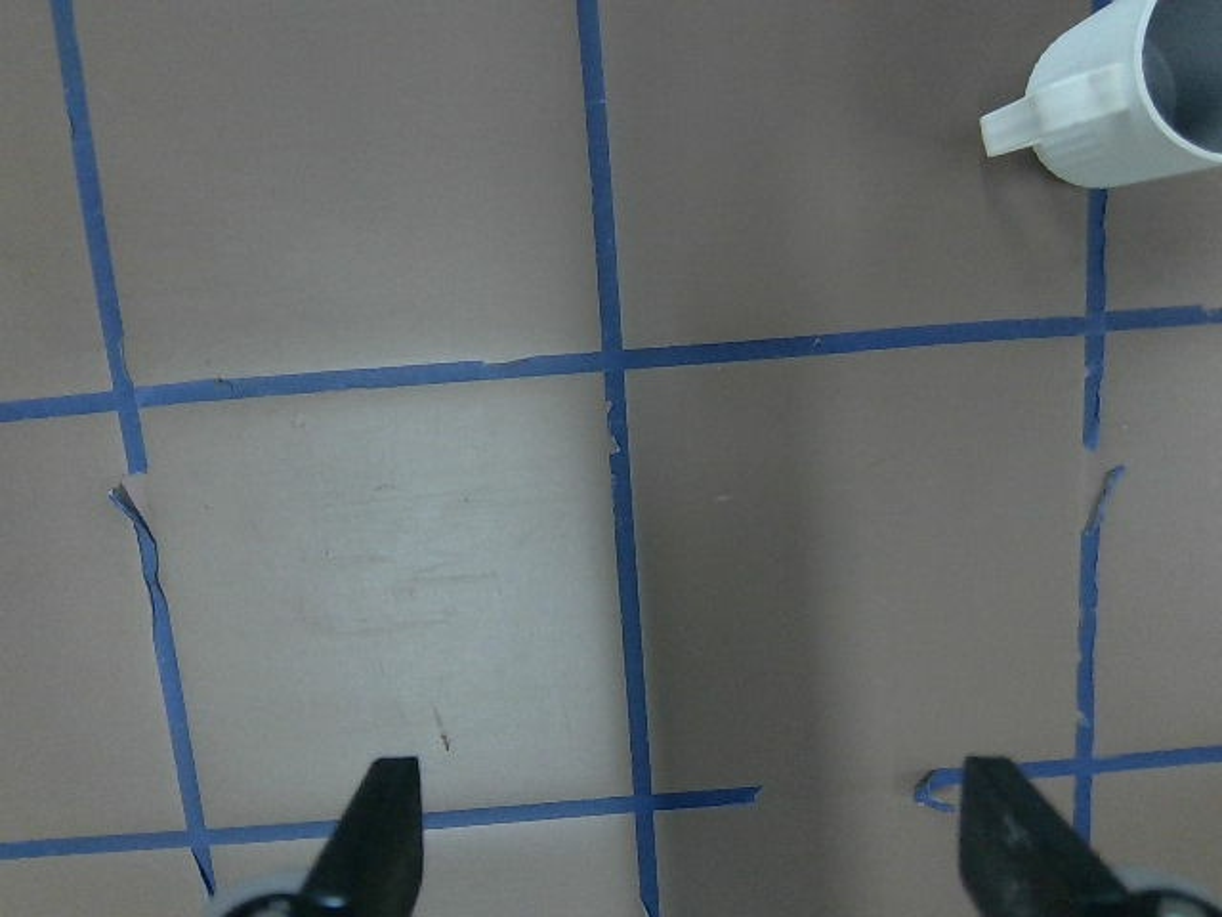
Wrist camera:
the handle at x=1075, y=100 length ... 0.066 metres
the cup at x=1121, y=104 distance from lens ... 0.337 metres
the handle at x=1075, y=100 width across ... 0.018 metres
